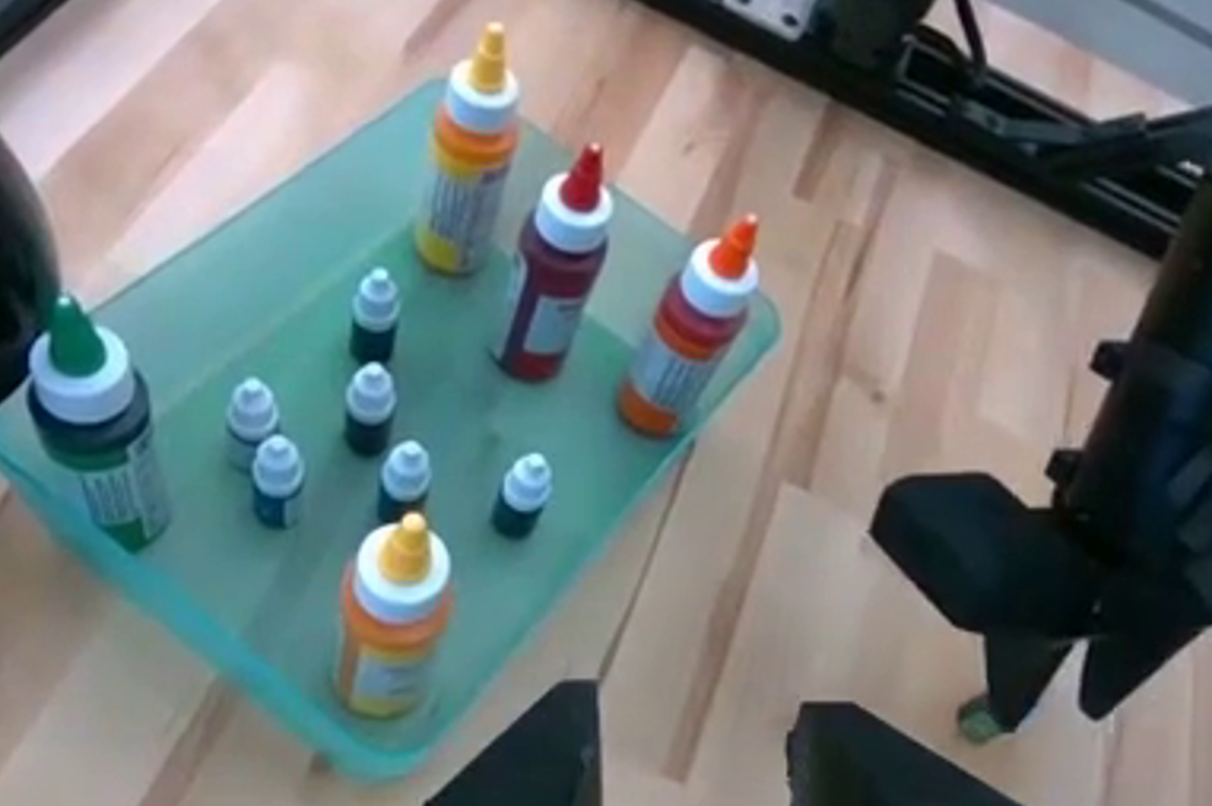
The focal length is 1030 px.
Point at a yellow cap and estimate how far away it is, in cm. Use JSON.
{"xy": [404, 553], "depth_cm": 29.2}
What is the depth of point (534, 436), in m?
0.449
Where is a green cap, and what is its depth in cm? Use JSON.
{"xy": [74, 334], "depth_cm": 29.1}
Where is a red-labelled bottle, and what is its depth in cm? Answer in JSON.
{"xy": [559, 252], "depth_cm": 39.4}
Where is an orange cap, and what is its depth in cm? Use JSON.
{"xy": [737, 245], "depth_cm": 37.9}
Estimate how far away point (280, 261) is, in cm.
42.6
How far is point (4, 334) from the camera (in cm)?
29.0
